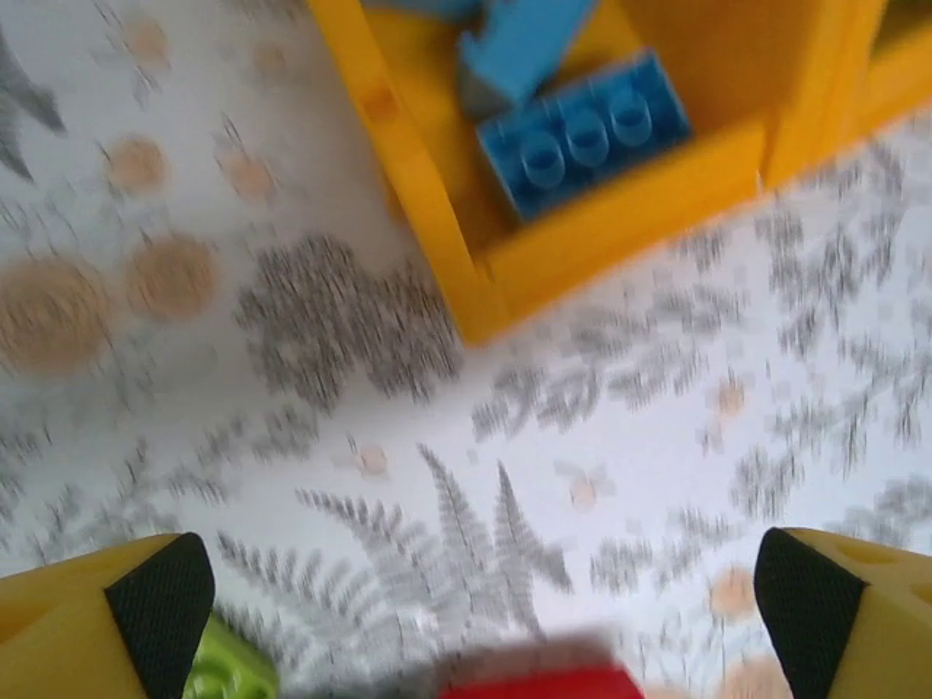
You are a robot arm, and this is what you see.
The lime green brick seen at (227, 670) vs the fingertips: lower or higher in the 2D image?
lower

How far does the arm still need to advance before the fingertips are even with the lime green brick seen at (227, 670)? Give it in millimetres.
47 millimetres

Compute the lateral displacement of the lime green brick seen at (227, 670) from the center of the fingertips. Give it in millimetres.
left by 79 millimetres

